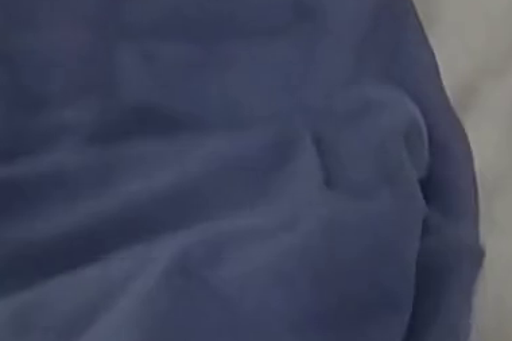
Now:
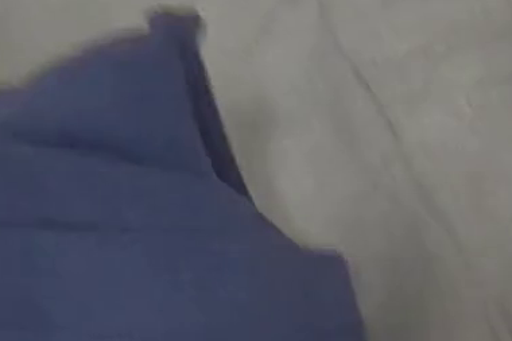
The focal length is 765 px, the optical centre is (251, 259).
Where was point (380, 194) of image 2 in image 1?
out of view
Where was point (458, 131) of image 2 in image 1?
out of view
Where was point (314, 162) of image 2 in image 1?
out of view
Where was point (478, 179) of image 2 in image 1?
out of view
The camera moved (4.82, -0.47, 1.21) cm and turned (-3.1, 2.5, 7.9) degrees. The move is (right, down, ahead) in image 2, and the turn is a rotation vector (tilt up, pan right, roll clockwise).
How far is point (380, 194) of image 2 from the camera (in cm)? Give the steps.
Same point in image 1: out of view, so can't triangulate
Depth ≈ 18.5 cm
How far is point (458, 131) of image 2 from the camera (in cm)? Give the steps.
Same point in image 1: out of view, so can't triangulate
Depth ≈ 19.0 cm
